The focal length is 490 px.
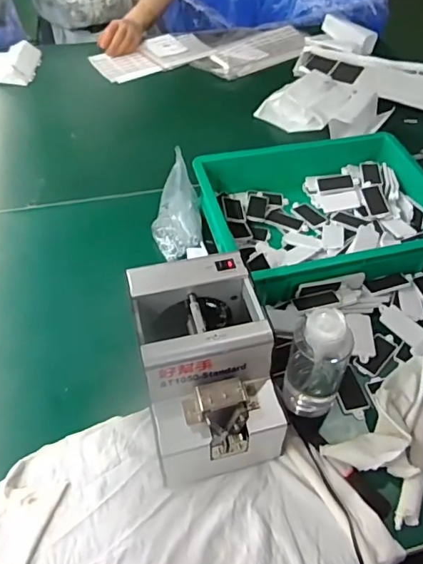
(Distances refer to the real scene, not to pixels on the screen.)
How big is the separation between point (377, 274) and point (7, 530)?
0.52 metres

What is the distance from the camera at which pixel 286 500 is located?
49.6 centimetres

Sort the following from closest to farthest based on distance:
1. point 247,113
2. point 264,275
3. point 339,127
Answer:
1. point 264,275
2. point 339,127
3. point 247,113

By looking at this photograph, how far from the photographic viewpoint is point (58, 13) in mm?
1241

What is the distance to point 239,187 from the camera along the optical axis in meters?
0.79

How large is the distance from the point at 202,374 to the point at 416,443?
0.25 meters

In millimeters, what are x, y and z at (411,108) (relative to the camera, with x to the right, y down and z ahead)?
(396, -344, 953)

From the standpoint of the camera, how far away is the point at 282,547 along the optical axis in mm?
469

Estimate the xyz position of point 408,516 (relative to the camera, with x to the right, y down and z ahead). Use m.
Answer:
(0.194, 0.230, 0.477)

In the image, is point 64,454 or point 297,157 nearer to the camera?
point 64,454

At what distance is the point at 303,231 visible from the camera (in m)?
0.74

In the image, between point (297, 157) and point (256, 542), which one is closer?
point (256, 542)

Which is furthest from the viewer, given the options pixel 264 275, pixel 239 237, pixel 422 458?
pixel 239 237

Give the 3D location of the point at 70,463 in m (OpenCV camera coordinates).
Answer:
(-0.146, 0.189, 0.526)

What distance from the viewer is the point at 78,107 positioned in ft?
3.24

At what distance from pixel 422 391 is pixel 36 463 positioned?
42.7cm

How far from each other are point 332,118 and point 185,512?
2.297ft

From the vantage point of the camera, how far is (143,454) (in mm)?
531

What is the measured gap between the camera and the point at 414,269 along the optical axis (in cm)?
65.9

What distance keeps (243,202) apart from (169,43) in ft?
1.96

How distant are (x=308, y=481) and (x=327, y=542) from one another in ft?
0.19

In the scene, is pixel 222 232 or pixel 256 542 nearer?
pixel 256 542

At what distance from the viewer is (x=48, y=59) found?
1.09 m
